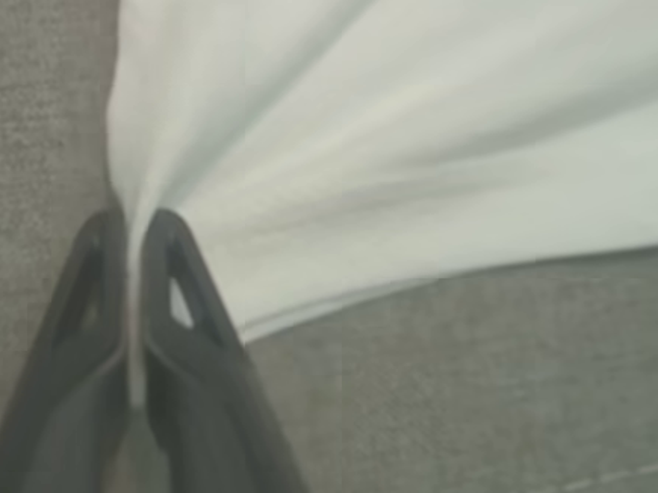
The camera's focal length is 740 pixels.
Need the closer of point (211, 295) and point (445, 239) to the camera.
Point (211, 295).
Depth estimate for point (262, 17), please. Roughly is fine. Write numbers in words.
One hundred nine millimetres.
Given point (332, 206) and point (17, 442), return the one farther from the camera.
Point (332, 206).
